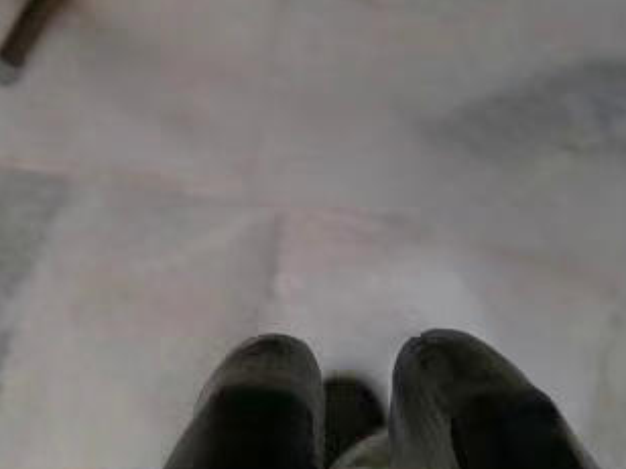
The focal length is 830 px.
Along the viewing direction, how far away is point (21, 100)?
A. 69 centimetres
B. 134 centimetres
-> A.
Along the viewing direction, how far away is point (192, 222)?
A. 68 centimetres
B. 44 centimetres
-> A.
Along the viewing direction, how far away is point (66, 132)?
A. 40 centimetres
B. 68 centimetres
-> B.
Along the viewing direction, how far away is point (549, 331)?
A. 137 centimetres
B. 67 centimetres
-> B.
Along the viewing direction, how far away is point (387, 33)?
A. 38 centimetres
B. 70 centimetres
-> B.
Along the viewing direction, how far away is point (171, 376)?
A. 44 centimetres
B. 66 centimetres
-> B.
